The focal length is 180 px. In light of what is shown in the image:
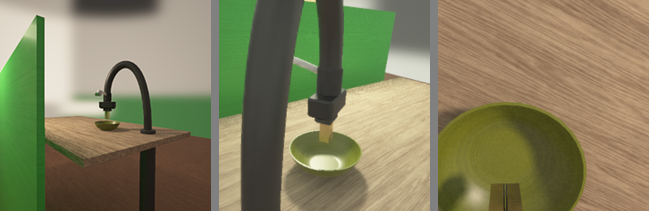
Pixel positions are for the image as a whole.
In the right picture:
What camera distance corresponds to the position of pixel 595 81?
233mm

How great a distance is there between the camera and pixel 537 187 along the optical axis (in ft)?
0.787

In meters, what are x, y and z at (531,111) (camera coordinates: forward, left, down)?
(0.190, 0.015, 0.007)

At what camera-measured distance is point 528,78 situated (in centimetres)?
21.3

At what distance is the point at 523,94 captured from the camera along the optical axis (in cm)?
21.7

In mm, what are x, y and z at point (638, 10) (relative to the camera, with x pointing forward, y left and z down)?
(222, -99, -104)

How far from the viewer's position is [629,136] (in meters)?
0.263

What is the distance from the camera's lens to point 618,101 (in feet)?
0.808

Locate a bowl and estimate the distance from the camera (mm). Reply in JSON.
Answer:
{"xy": [506, 159], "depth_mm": 230}

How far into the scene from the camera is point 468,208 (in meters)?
0.208

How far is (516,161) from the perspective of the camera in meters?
0.234
